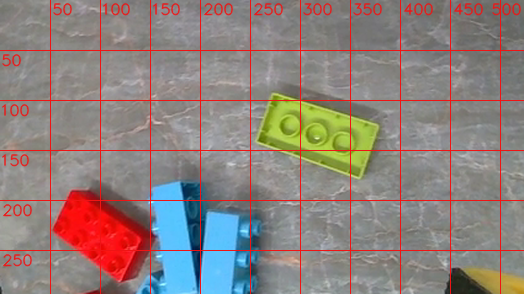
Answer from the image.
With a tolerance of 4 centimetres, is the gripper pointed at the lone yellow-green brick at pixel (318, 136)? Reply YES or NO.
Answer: NO
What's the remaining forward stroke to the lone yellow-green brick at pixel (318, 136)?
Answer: The lone yellow-green brick at pixel (318, 136): 17.5 centimetres.
